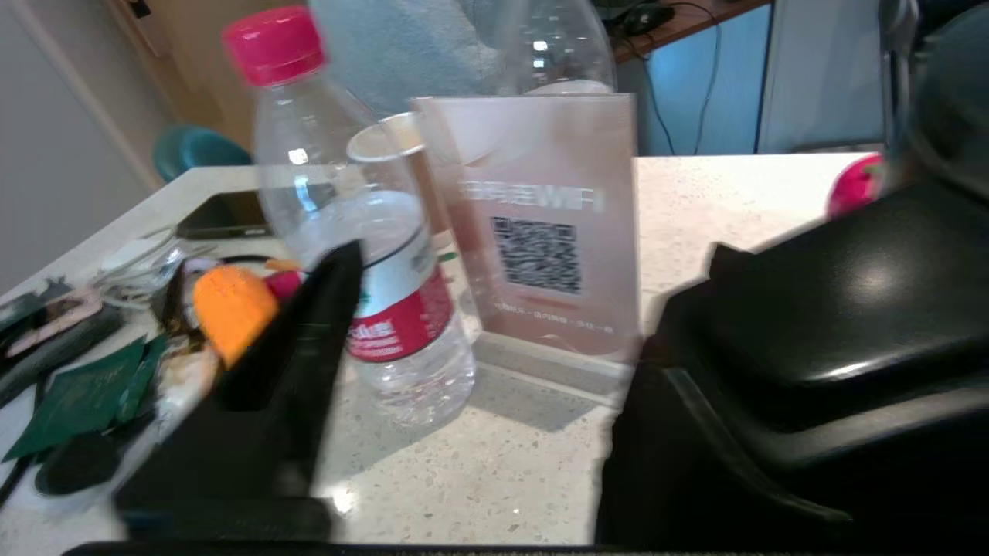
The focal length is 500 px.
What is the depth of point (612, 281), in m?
0.239
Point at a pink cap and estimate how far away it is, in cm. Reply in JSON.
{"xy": [273, 39], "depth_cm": 16.7}
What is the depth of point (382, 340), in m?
0.230
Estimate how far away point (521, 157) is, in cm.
21.7
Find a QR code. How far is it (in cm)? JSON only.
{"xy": [537, 244], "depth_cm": 24.6}
